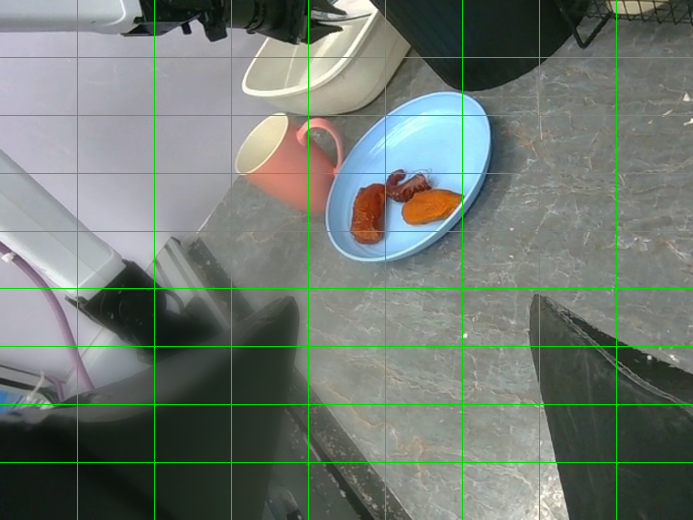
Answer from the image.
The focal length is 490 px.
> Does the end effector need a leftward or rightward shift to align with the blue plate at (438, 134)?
Right
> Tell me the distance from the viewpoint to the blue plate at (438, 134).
About 51.5 cm
